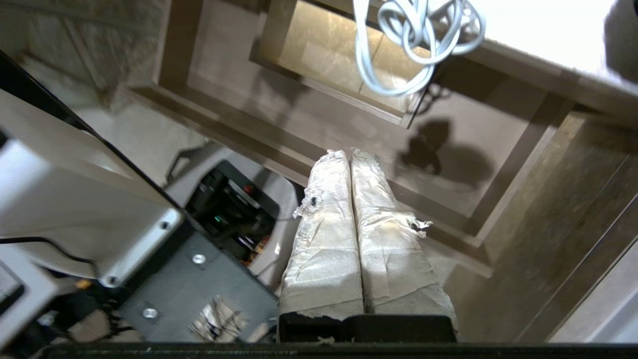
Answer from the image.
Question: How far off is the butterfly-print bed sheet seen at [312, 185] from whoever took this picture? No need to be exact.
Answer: I can't spot any butterfly-print bed sheet.

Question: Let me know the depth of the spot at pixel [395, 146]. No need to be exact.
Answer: About 84 centimeters

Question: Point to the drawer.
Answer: [438, 150]

